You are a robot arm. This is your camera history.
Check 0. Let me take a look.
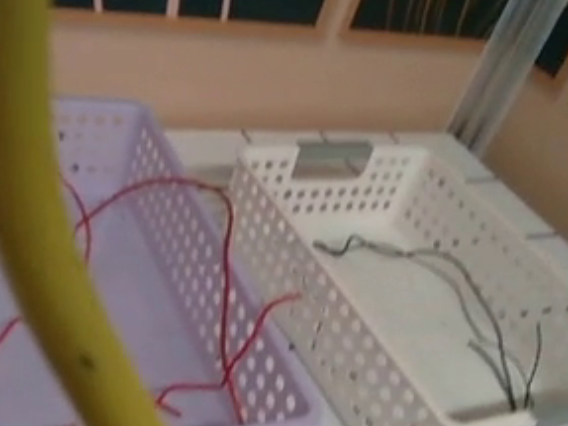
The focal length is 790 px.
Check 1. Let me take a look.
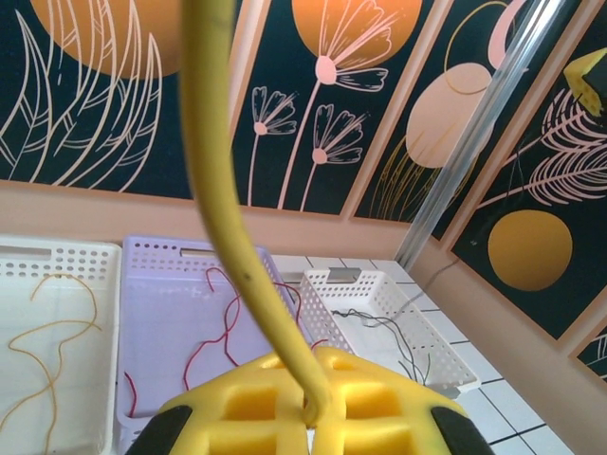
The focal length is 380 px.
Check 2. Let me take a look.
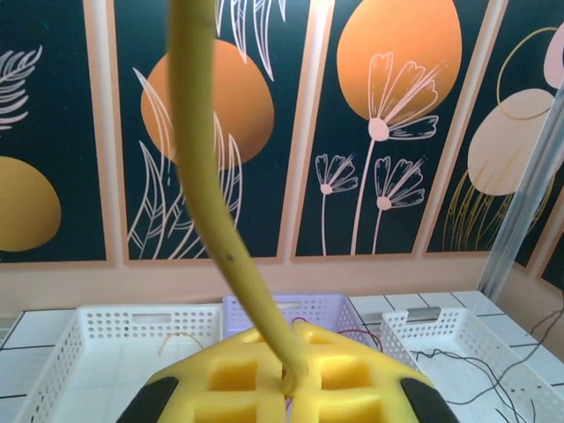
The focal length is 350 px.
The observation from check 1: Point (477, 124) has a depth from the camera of 901 millimetres.
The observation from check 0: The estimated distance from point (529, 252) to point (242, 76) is 332 millimetres.
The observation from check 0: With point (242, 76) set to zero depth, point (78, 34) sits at -121 millimetres.
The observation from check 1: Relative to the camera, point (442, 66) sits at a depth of 785 millimetres.
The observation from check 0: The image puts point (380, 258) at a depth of 710 millimetres.
